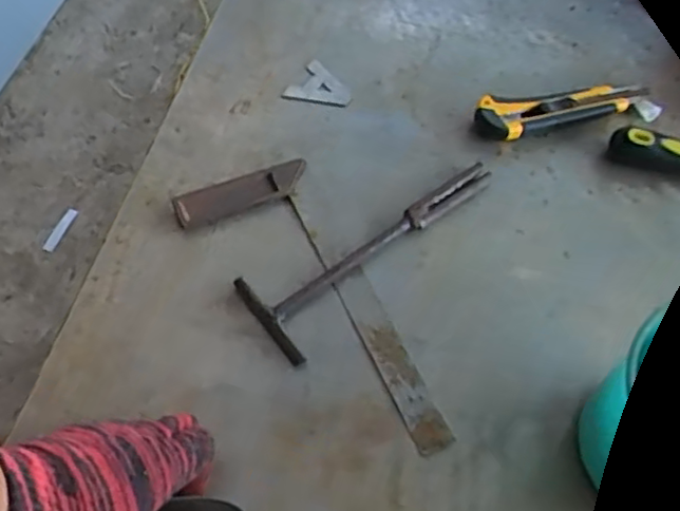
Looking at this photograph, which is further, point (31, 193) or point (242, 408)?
point (31, 193)

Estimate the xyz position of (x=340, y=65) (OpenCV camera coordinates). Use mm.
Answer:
(0, -175, 629)

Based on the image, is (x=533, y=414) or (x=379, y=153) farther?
(x=379, y=153)

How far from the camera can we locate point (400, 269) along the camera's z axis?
0.526 meters

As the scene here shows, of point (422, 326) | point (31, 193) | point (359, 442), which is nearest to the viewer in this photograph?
point (359, 442)

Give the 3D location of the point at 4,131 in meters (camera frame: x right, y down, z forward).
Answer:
(-0.717, -0.266, 1.456)

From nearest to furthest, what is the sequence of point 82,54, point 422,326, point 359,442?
point 359,442
point 422,326
point 82,54

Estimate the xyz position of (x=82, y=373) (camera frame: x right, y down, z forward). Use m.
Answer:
(-0.176, 0.081, 0.466)

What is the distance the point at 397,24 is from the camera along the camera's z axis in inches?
26.38

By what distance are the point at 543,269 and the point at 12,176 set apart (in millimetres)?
1212

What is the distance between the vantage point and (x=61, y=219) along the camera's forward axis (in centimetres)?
137.6

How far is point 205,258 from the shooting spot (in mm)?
514

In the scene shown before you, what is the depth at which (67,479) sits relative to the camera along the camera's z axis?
0.346 meters

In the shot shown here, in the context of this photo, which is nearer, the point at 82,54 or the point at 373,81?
the point at 373,81

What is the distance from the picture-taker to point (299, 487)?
43.6 cm

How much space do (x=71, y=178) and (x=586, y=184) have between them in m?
1.134

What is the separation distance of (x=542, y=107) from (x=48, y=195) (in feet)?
3.634

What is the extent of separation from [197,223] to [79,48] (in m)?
1.268

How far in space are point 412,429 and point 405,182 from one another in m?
0.209

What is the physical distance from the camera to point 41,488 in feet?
1.104

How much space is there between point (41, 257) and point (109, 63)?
1.699 feet

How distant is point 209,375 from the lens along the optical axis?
0.470 m

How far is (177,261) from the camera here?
51.2cm
